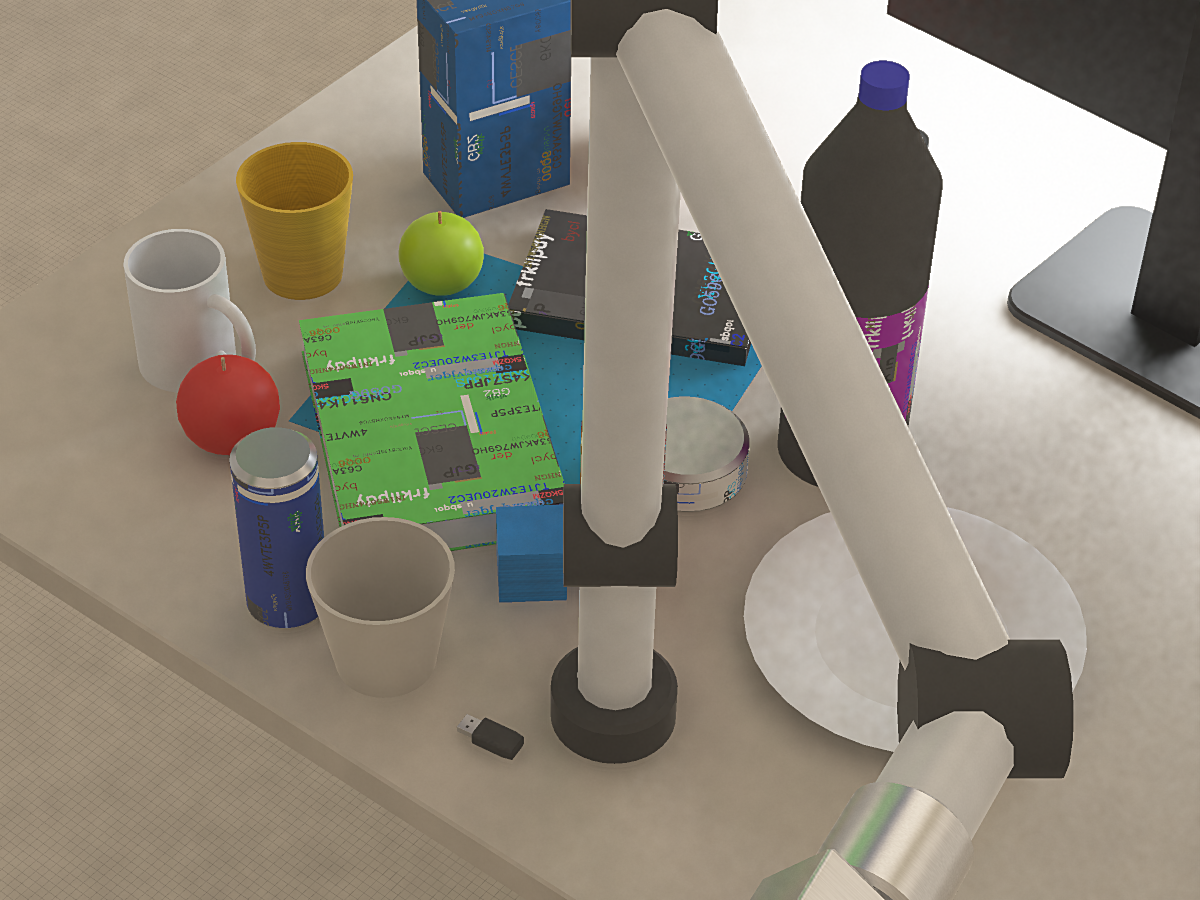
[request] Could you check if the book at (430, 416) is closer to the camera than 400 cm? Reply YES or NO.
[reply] YES.
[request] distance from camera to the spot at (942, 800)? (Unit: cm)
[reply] 97
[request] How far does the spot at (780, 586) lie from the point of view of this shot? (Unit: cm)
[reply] 157
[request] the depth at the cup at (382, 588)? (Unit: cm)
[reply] 154
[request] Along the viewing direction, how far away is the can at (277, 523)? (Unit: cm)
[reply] 148
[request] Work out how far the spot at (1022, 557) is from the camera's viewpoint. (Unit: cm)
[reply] 159
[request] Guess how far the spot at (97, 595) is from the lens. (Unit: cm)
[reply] 157
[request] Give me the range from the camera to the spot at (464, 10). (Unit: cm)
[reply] 177
